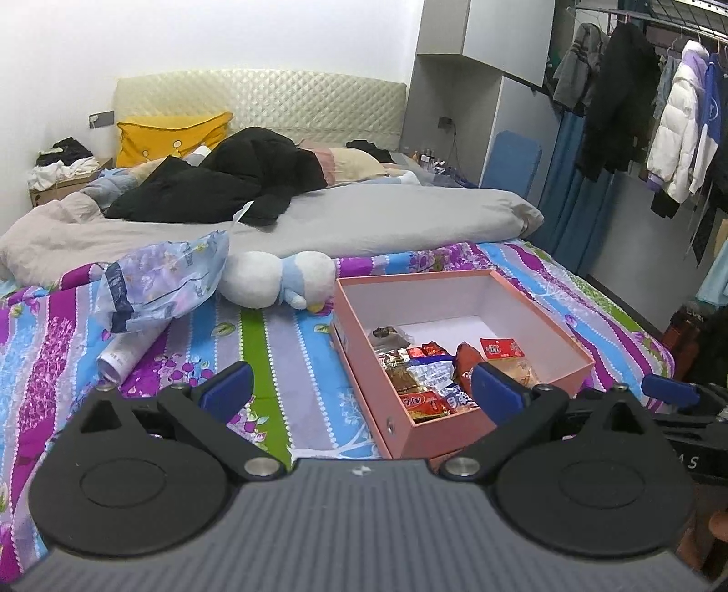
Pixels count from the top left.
What is the depth value of the spot at pixel x=600, y=38?
1) 48.5 cm
2) 101.1 cm
2)

the depth at the spot at pixel x=251, y=60?
1) 18.3 cm
2) 37.6 cm
3) 77.1 cm
4) 158.2 cm
4)

Is it the case that the spot at pixel x=119, y=81 lies farther from the camera than the spot at pixel x=424, y=478?
1) No
2) Yes
2)

When you look at this photo, can you tell me which of the two, the spot at pixel x=433, y=404 or the spot at pixel x=103, y=139, is positioned farther away from the camera that took it?
1) the spot at pixel x=103, y=139
2) the spot at pixel x=433, y=404
1)

What's the depth of the spot at pixel x=306, y=358 in this frame?
1) 54.9 cm
2) 30.6 cm
1)

What's the length of the vector from the spot at pixel x=103, y=139 to the spot at pixel x=251, y=60?
1) 203.5 cm
2) 99.7 cm
2)

